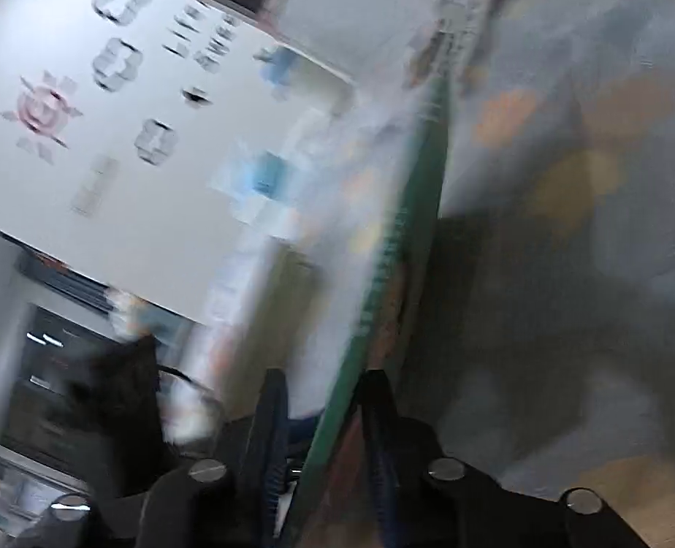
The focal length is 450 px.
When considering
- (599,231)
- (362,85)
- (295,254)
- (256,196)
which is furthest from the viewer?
(256,196)

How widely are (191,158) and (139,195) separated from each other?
0.26m

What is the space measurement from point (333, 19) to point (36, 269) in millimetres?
4680

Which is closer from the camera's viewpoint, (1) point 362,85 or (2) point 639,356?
(2) point 639,356

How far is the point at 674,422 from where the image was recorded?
0.10 m

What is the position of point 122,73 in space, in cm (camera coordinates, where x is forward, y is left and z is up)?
(164.1, 91.9, 86.4)

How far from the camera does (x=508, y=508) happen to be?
0.215ft

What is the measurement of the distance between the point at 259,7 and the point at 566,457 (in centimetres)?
78.0

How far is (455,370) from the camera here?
8.08 inches

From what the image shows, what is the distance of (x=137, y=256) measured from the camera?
167.3 cm

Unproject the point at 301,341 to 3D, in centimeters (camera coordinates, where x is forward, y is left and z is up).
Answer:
(38.3, 3.1, -5.8)

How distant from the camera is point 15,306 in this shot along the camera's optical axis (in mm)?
3859

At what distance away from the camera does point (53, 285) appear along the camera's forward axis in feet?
13.50

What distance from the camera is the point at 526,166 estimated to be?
0.22 metres

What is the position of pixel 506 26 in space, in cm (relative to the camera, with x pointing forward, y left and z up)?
(29.9, -13.5, 19.3)

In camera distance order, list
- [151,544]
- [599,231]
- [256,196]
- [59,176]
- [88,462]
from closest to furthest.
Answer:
[151,544]
[599,231]
[88,462]
[256,196]
[59,176]

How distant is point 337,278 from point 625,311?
261mm

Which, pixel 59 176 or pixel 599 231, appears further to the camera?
pixel 59 176

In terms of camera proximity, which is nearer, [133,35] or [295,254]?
[295,254]

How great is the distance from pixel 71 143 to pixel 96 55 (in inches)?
16.60

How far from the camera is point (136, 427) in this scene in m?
0.22

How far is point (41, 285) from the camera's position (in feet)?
13.29

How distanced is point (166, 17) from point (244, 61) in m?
0.44
